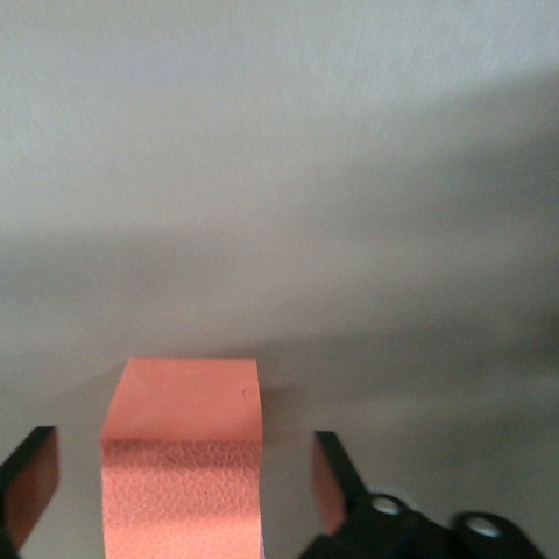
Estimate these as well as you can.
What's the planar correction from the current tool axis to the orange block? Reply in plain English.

You'd go 0.0 cm left and 1.4 cm up.

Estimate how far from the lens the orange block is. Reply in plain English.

15.6 cm or so.

